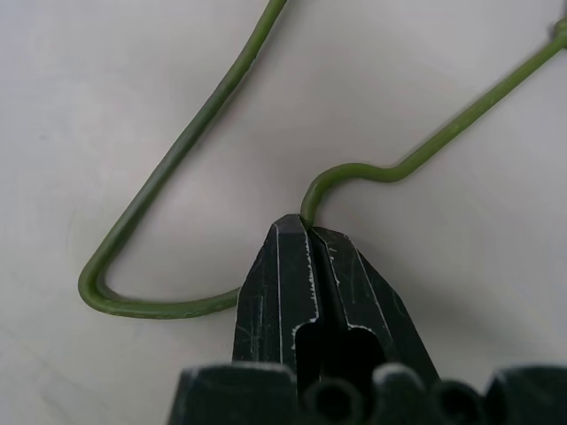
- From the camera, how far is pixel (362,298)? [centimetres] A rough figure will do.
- 6 centimetres
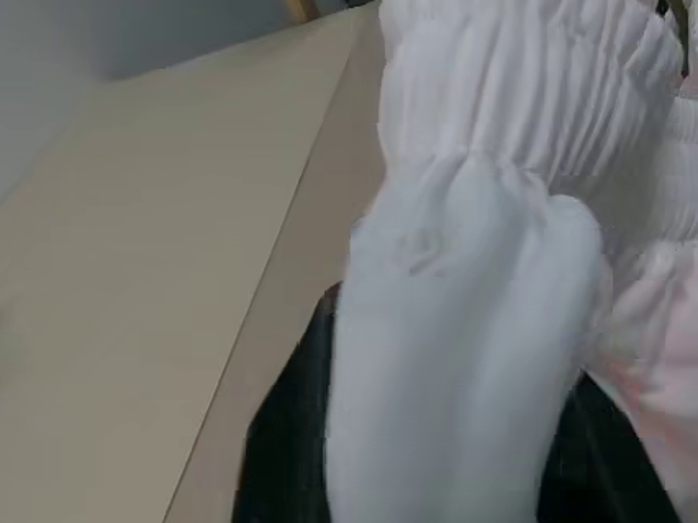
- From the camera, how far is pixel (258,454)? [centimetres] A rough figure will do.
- 7 centimetres
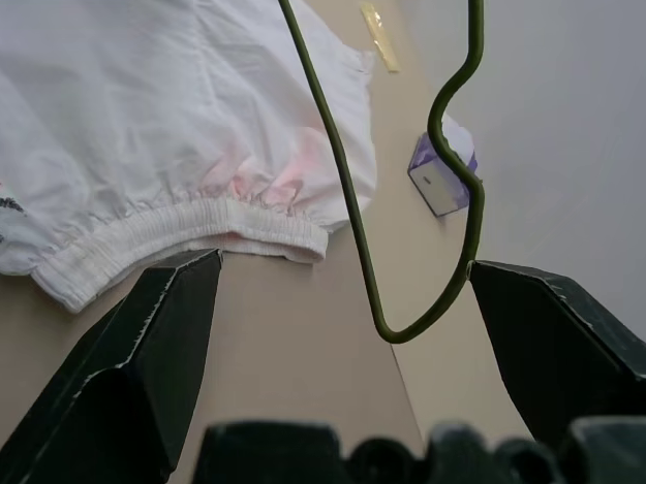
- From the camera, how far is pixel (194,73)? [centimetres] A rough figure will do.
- 33 centimetres
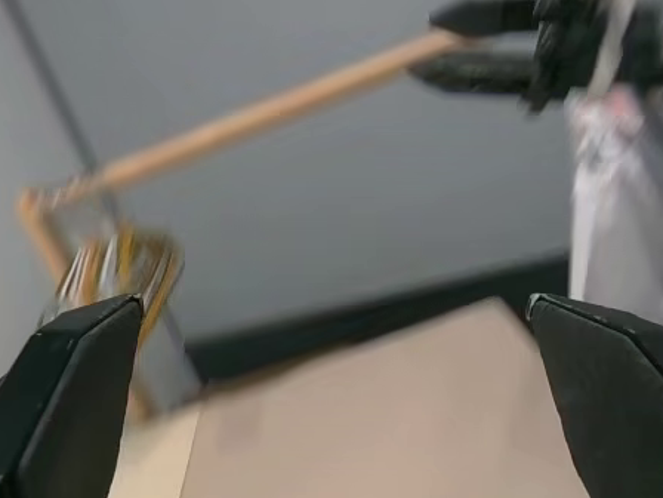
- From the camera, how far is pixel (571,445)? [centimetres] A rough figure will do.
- 10 centimetres
